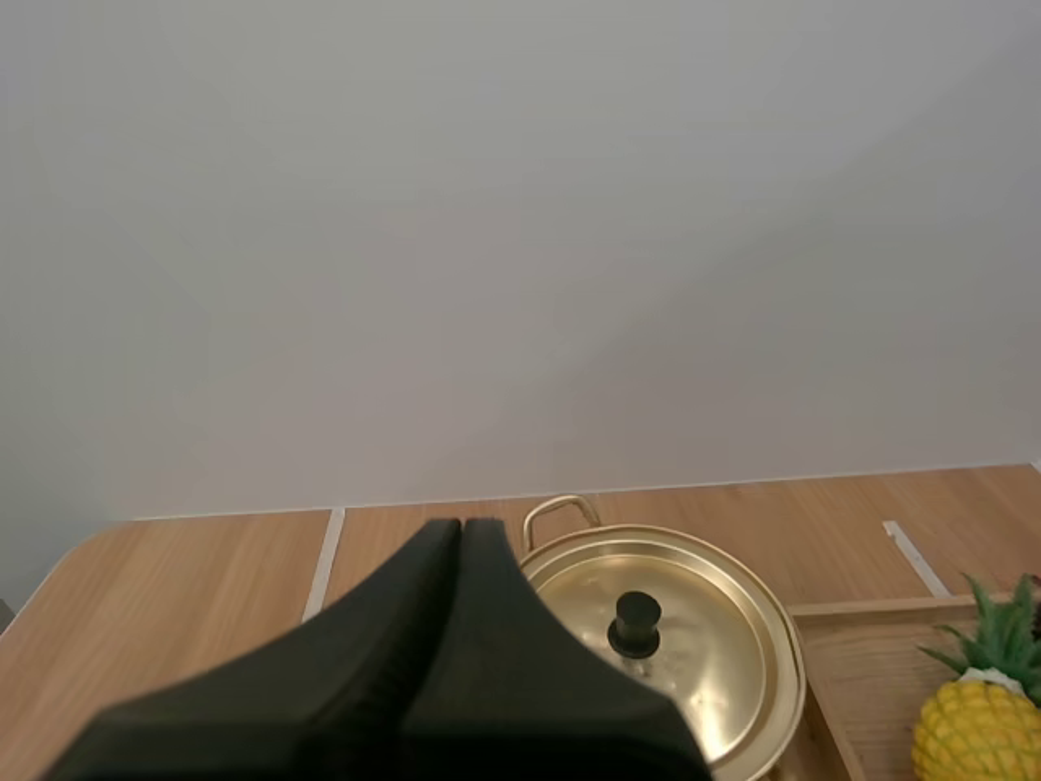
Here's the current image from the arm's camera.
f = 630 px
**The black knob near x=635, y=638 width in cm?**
2.2

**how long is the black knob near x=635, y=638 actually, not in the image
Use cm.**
3.2

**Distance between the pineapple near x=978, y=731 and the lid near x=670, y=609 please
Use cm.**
15.0

